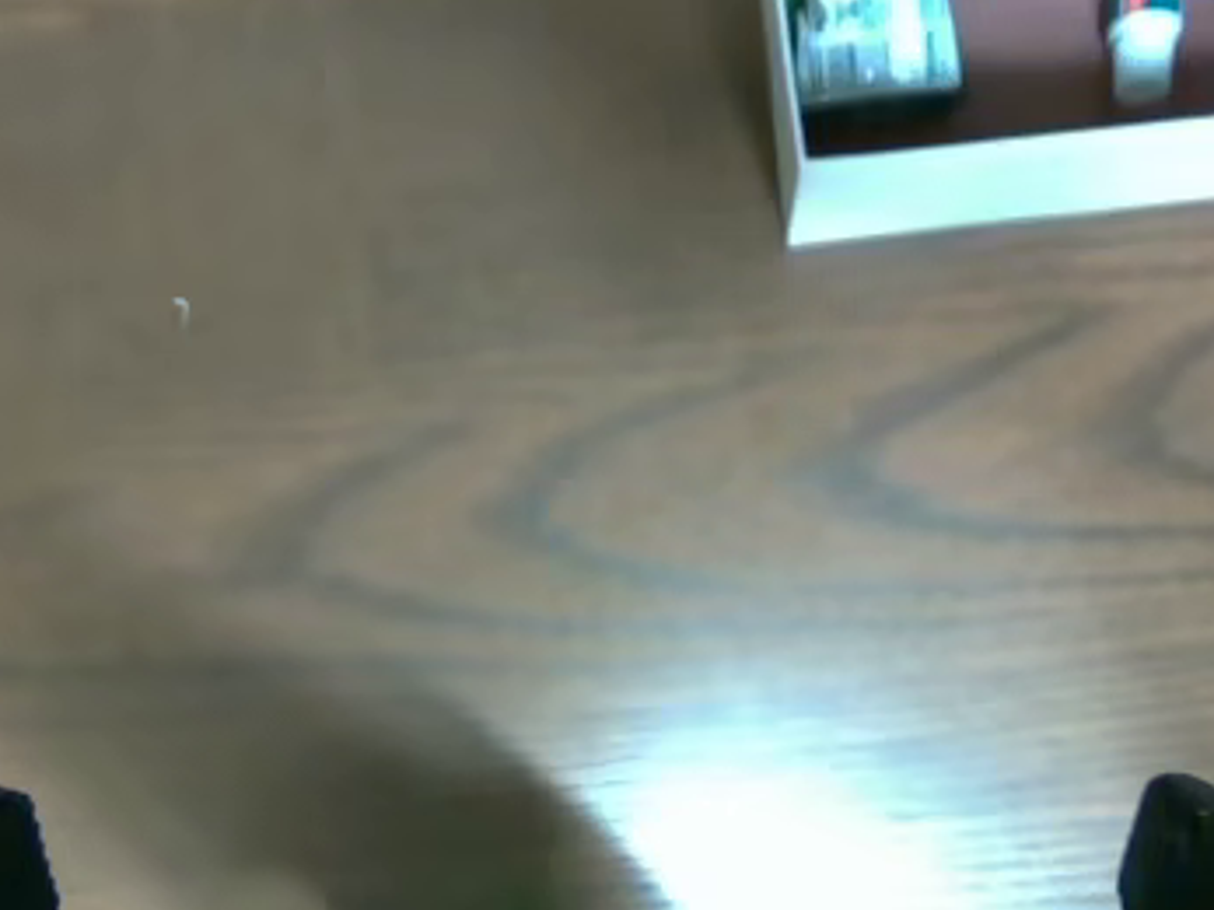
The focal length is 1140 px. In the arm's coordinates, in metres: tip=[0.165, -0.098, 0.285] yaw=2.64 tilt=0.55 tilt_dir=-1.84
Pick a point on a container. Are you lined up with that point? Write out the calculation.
Container: pixel (1184, 148)
Where the gripper would land: (678, 606)
Offset right in the picture ~ 0.139 m
Offset up in the picture ~ 0.130 m
Picture right, in the arm's axes = (cos(yaw), sin(yaw)) = (cos(2.64), sin(2.64)) = (-0.877, 0.481)
Picture up, in the arm's axes = (-sin(yaw), cos(yaw)) = (-0.481, -0.877)
Move = offset right * picture right + offset up * picture up = 0.139 * (-0.877, 0.481) + 0.130 * (-0.481, -0.877) = (-0.184, -0.047) m
Goal = tip + move = (0.165, -0.098) + (-0.184, -0.047) = (-0.019, -0.145) m
Distance to move = sqrt((-0.184)**2 + (-0.047)**2) = 0.190 m
Lined up (within 0.02 m)? 0.190 >= 0.02, so no
